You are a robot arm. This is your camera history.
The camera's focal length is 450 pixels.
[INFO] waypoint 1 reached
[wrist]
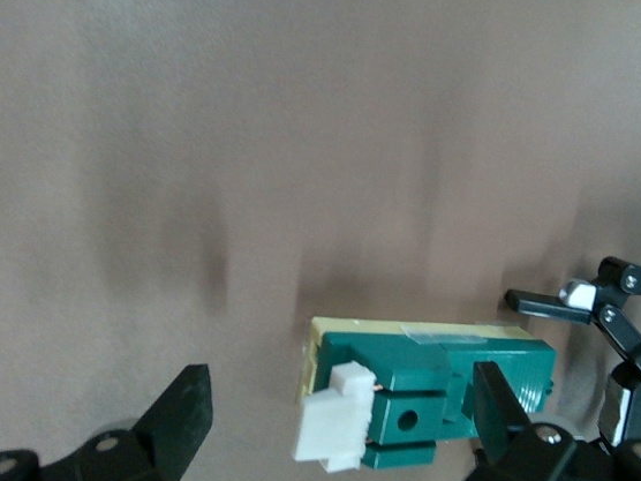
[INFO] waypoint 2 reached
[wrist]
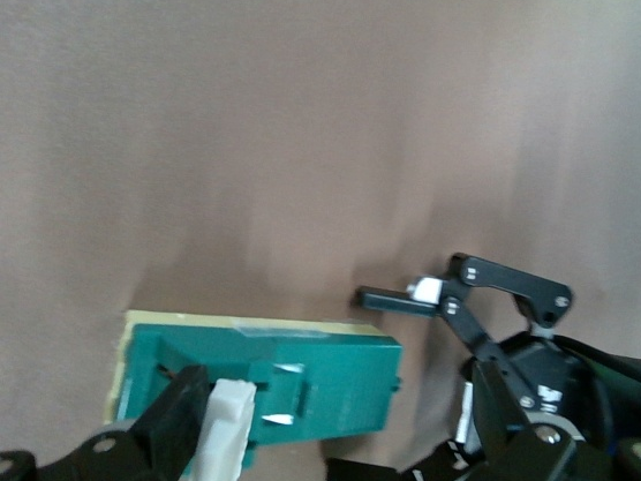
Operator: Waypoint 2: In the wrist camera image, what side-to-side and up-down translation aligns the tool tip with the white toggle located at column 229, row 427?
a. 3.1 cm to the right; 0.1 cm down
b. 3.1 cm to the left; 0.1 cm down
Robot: b
